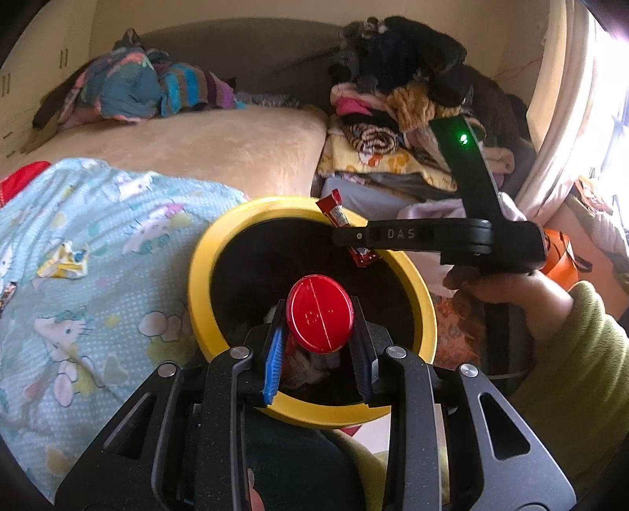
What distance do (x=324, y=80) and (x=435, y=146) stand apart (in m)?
0.820

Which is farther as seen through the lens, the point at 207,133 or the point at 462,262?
the point at 207,133

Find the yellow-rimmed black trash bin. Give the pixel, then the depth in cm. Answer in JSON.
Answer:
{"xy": [205, 275], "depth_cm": 19.0}

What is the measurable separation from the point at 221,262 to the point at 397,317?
22.5 centimetres

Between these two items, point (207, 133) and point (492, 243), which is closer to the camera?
point (492, 243)

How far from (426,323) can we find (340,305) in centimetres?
20.0

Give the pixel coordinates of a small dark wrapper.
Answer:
(6, 293)

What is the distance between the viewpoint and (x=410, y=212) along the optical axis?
29.41 inches

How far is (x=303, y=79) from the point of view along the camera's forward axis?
3.869 feet

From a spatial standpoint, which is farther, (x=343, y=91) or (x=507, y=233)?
(x=343, y=91)

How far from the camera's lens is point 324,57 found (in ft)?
3.565

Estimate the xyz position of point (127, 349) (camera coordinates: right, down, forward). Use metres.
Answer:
(-0.169, 0.090, 0.157)

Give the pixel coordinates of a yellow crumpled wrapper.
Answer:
(63,261)

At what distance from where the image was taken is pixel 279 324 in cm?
9.5

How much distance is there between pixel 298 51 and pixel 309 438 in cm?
163.4

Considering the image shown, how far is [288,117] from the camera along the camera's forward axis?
0.926m

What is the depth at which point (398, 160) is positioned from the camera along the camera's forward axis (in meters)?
0.884

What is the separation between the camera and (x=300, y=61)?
3.657 ft

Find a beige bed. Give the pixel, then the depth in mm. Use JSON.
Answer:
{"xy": [220, 146], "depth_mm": 570}

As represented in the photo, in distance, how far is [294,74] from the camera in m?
1.168

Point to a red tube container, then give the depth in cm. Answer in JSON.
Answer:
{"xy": [319, 313], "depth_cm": 9.7}

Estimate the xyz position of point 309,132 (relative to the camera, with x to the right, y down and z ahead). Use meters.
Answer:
(-0.020, -0.434, 0.821)

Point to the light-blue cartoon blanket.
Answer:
(98, 315)
